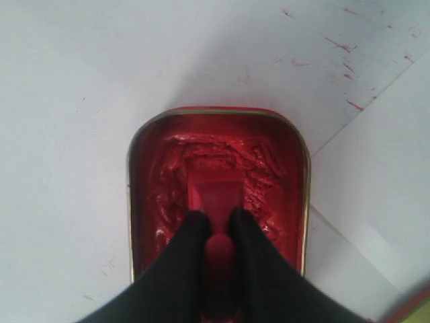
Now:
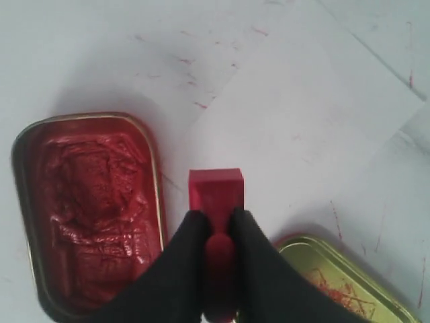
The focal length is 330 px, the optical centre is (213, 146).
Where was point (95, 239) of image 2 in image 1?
hidden
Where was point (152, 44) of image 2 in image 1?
[306, 24]
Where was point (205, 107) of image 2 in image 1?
[362, 108]
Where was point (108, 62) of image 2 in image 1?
[247, 45]
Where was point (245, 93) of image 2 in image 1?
[417, 94]
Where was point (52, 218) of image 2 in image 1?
[158, 232]
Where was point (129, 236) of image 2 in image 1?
hidden
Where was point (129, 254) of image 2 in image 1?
hidden
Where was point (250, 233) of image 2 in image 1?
on the gripper
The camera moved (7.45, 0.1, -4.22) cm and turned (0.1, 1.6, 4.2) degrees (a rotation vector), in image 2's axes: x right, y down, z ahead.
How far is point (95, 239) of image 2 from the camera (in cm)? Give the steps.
In image 1: hidden, so can't triangulate
Estimated depth ≈ 21.9 cm
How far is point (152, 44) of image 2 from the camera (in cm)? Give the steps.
In image 1: (306, 24)
Lens distortion: small
With the camera's turn undone = (306, 24) rotated by (-0.1, -1.6, -4.2) degrees = (287, 19)
Parallax in x = 287 − 152 = 135 px
Pixels from centre = 287 − 213 = 74 px
Depth = (focal length × move right − pixels from centre × move ahead) / parallax = (330 × 7.45 − 74 × (-4.22)) / 135 = (2458.5 − (-312.28)) / 135 = 2770.78 / 135 = 20.5 cm
